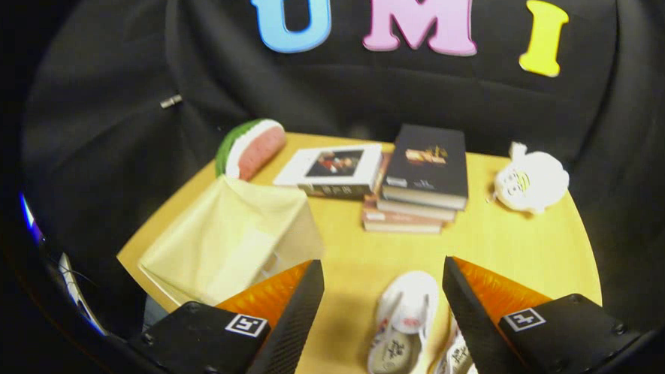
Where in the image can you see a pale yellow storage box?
(225, 245)

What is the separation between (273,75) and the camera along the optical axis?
31.81 inches

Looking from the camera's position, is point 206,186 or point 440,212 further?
point 206,186

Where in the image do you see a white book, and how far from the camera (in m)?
(334,168), 0.594 m

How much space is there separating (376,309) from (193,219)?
0.352 meters

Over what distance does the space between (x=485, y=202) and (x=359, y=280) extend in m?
0.358

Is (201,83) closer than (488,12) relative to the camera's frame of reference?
No

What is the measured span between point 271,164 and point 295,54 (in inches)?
17.19

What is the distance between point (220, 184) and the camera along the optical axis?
419 millimetres

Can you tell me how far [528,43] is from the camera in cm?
44.2

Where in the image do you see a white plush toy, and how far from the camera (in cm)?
(532, 180), 41.1 cm

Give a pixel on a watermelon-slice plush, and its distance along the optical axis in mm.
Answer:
(252,149), 671 mm

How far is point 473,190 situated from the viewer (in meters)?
0.547

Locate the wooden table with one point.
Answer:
(533,253)

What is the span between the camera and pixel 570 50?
37.7cm

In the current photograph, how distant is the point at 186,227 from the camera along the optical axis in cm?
37.2

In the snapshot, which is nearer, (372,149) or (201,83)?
(372,149)

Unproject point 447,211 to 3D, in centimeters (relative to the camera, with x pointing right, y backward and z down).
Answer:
(21.5, -43.0, 5.7)

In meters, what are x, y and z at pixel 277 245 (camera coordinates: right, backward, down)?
(-0.076, -0.321, 0.090)

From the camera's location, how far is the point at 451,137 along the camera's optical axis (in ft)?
1.815

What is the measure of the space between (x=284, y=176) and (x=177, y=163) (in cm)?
78.8

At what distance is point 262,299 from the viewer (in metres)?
0.107
